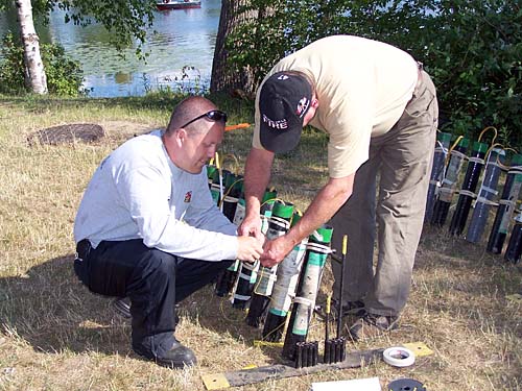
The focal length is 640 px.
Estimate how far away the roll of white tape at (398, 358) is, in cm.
360.0
